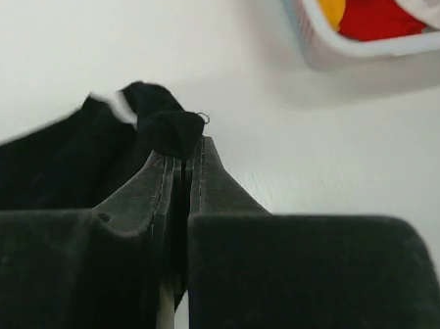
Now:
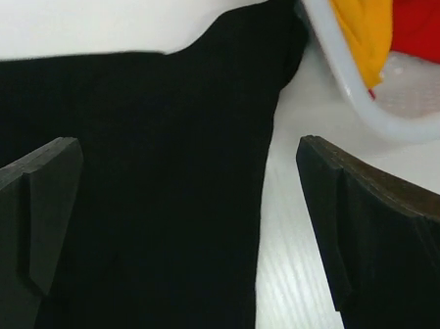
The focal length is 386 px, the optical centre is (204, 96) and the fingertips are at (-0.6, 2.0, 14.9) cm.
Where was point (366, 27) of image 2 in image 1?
out of view
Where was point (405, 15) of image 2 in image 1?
[355, 14]
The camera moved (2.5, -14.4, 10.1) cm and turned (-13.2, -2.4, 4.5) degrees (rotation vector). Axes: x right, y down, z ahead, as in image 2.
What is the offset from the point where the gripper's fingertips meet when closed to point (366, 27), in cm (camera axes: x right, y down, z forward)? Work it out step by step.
In image 1: out of view, so can't triangulate
Estimated depth ≈ 22.7 cm
Right of the camera = (x - centre x) · depth / focal length = (366 - 204) · 22.7 / 386 = 9.5 cm
Down from the camera = (y - centre y) · depth / focal length = (27 - 96) · 22.7 / 386 = -4.1 cm
Offset = (right, down, depth) - fingertips = (9.5, -4.1, 22.7) - (-0.6, 2.0, 14.9) = (10.1, -6.1, 7.8) cm
Is that point where the fingertips would close? no
